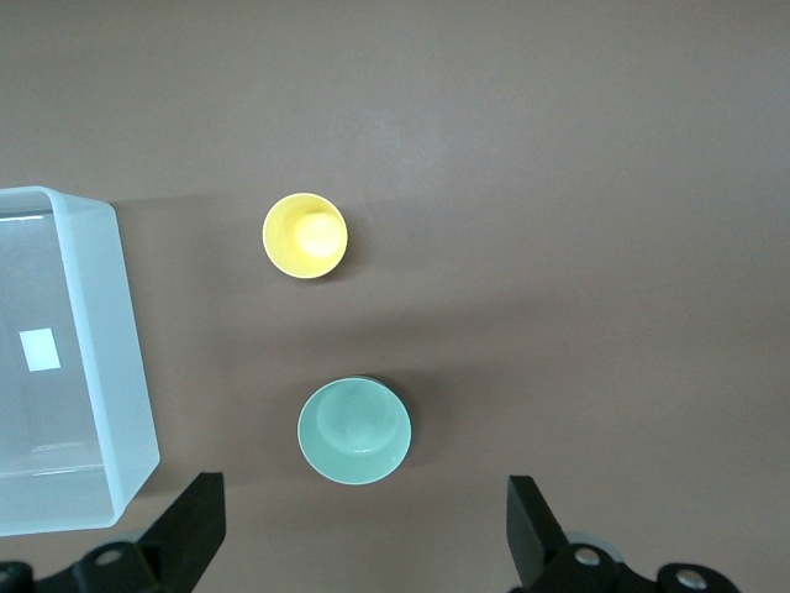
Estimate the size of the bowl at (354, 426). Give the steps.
Real size ~ 12.1 cm
Opposite edges: (305, 455), (404, 406)
Apparent size = sqrt((404 - 305)**2 + (455 - 406)**2) = 110 px
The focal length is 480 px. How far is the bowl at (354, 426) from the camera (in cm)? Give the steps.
Depth = focal length * real size / apparent size = 480 * 12.1 / 110 = 52.8 cm
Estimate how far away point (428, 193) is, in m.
0.506
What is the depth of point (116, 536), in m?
0.573
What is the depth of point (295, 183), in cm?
50.4
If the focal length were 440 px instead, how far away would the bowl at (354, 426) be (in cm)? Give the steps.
Depth = focal length * real size / apparent size = 440 * 12.1 / 110 = 48.4 cm
